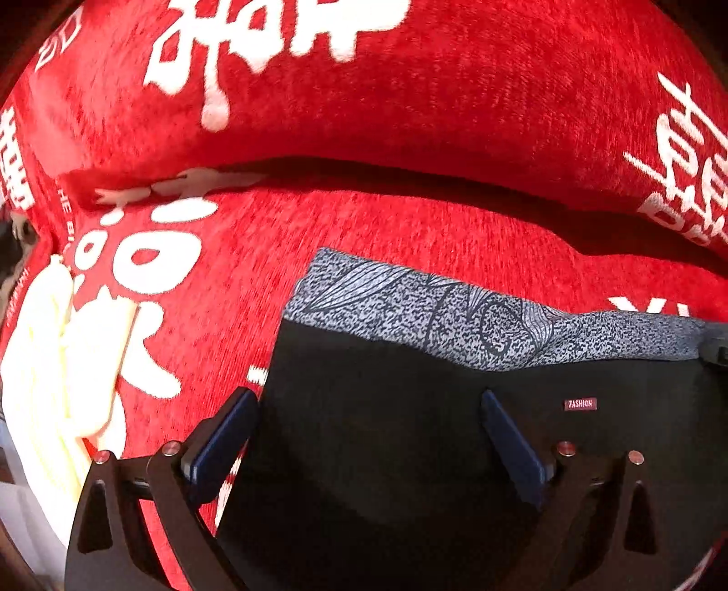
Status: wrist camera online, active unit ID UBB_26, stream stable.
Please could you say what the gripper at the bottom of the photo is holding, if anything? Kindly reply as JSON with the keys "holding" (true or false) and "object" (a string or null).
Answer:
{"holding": false, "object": null}
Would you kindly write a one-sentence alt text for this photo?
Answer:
A black garment with a grey patterned band lies on red plush fabric with white characters, seen from above a gripper.
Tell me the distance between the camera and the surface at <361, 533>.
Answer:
0.081 m
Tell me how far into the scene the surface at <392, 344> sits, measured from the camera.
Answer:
0.123 m
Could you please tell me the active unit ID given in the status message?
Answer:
UBB_26
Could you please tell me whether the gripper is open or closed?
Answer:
The gripper is open, with its fingers spread well apart.
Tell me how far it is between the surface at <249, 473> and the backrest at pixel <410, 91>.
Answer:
0.218 m
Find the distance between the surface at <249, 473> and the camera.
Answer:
0.096 m
